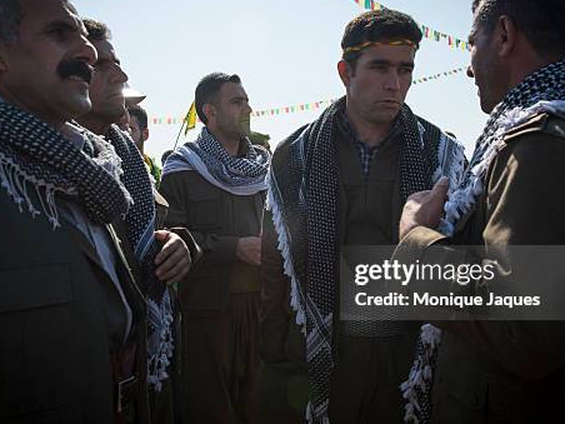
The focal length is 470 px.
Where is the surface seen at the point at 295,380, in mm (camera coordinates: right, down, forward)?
(77, 997, 2799)

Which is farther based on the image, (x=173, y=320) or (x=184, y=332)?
(x=184, y=332)

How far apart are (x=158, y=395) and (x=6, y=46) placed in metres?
1.89

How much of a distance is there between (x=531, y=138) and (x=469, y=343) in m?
0.79

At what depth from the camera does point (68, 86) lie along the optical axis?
6.42 ft

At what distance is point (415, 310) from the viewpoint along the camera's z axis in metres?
1.90

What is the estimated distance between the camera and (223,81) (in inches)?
181

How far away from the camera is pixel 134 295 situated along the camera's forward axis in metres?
1.99

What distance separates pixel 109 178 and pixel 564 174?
1.64 m

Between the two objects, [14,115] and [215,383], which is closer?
[14,115]

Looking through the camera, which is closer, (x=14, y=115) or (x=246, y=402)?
(x=14, y=115)

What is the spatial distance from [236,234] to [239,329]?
0.80 m

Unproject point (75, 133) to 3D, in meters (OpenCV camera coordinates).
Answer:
(-0.99, -0.38, 2.19)

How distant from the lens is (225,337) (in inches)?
152

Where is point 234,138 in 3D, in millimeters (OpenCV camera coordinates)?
(-467, -716, 4505)

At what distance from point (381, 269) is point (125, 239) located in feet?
4.46

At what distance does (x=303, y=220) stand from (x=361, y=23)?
128cm

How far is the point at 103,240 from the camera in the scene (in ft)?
6.45

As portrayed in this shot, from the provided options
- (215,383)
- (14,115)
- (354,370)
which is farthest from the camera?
(215,383)

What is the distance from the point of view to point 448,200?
6.70 ft

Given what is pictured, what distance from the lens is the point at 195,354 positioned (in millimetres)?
3832

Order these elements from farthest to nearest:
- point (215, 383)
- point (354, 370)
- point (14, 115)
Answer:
point (215, 383) → point (354, 370) → point (14, 115)

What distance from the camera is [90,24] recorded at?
3.01 meters
